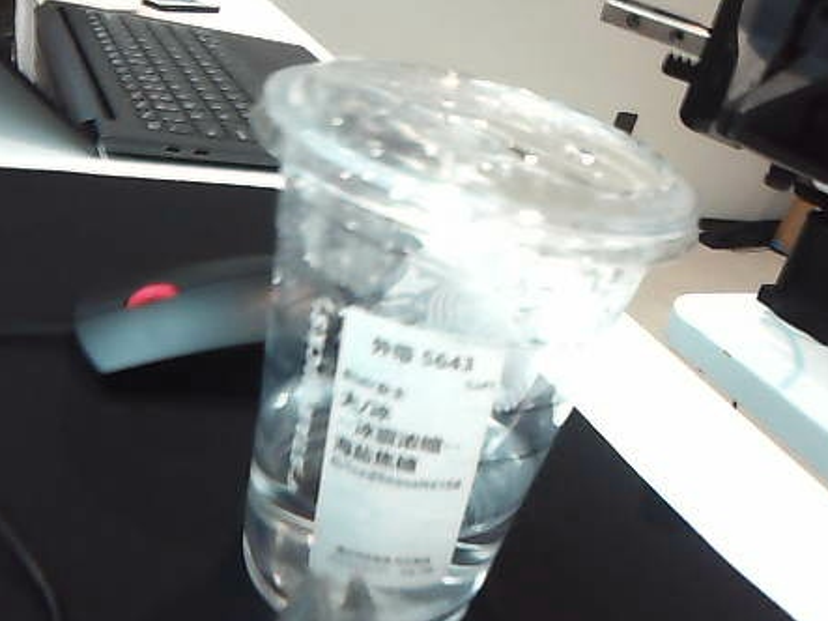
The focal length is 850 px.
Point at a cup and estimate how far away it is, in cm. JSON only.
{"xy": [468, 225], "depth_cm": 14.8}
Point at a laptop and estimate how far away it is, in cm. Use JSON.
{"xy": [157, 88], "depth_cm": 52.9}
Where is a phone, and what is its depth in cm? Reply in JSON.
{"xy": [161, 0], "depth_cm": 79.8}
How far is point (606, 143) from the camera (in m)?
0.195
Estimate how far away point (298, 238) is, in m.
0.167
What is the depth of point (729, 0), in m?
0.327
